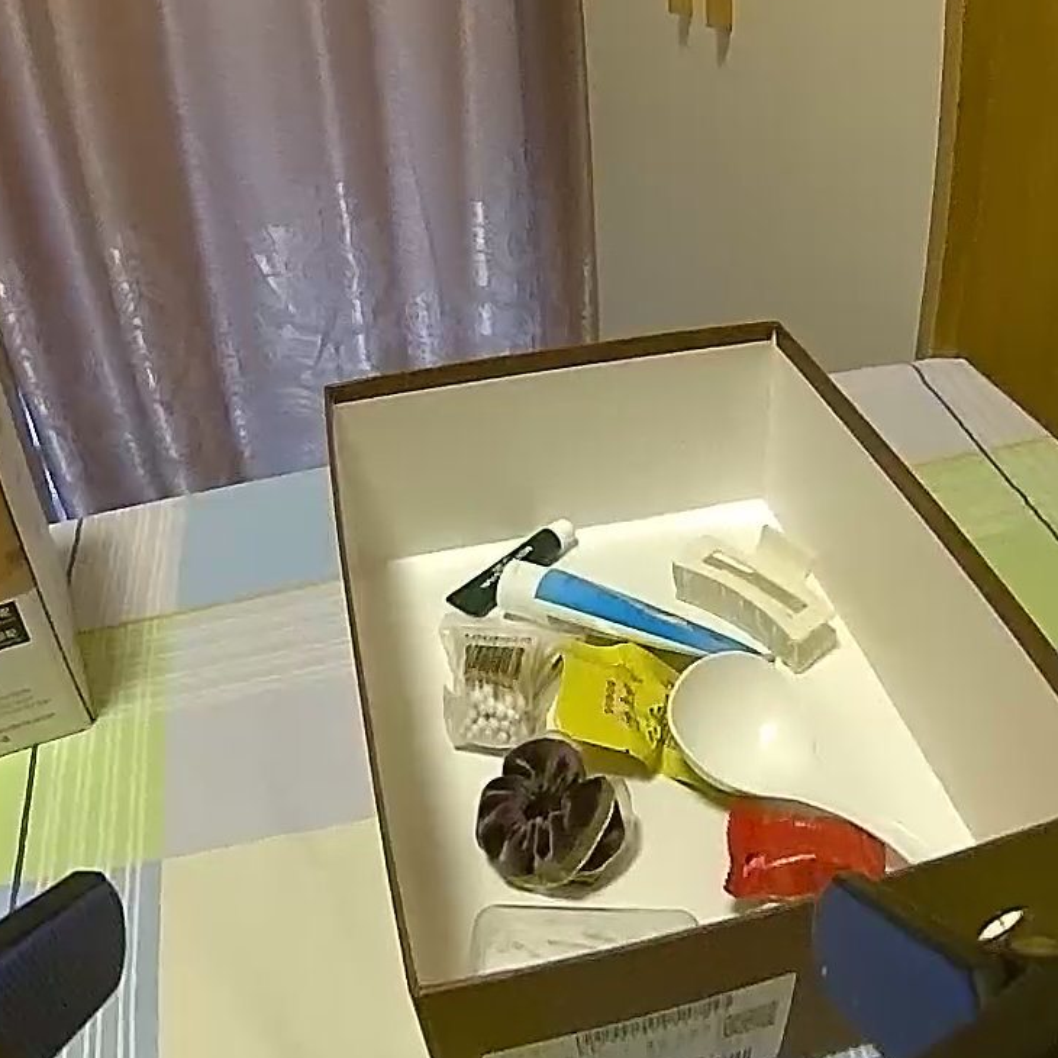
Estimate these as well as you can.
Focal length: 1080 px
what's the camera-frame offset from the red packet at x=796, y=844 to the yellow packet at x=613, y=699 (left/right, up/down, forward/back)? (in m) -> left: 0.066 metres; up: 0.054 metres; forward: 0.059 metres
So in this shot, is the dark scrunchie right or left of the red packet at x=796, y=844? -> left
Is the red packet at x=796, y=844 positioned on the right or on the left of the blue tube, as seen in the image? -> right
